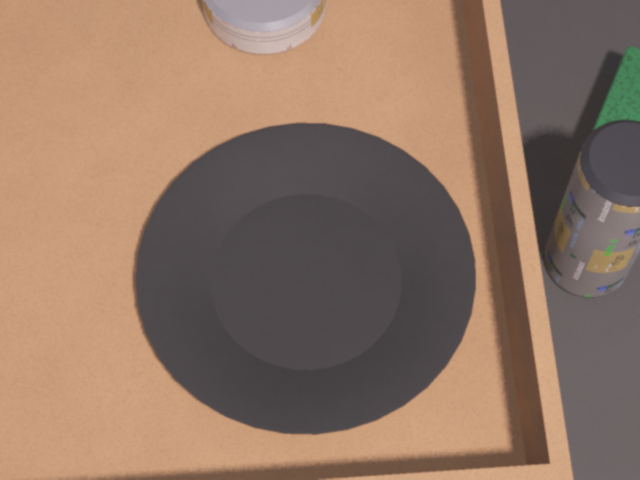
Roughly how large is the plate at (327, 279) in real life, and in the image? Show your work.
Actual size ~ 20.6 cm
Endpoints: (136, 279), (475, 279)
Size in the image = 475 - 136 = 339 px
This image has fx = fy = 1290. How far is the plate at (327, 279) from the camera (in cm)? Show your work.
Depth = focal length * actual size / size in the image = 1290 * 20.6 / 339 = 78.4 cm
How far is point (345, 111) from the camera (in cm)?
85.4
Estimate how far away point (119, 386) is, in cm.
77.4
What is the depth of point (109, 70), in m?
0.869
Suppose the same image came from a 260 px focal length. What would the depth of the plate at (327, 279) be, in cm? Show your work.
Depth = focal length * actual size / size in the image = 260 * 20.6 / 339 = 15.8 cm
